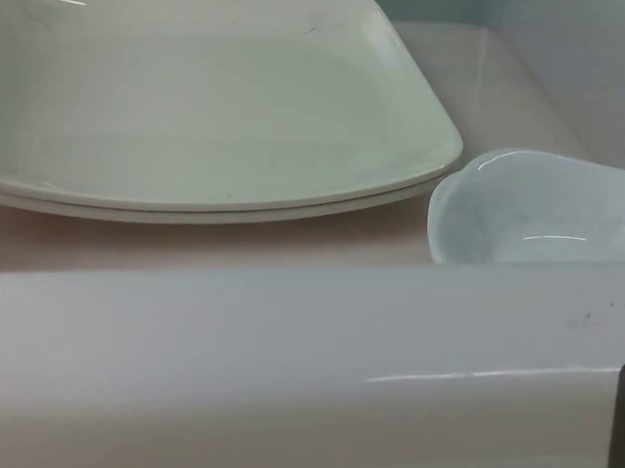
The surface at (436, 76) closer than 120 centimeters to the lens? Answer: Yep.
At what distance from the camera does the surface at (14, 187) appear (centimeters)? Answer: Approximately 36.1 centimeters.
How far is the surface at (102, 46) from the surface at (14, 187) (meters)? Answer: Approximately 0.188 meters.
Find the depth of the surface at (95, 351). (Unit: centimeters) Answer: Approximately 14.3 centimeters.
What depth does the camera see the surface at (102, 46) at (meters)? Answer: Approximately 0.526 meters.
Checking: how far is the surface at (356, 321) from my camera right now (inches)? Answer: Approximately 5.8 inches.
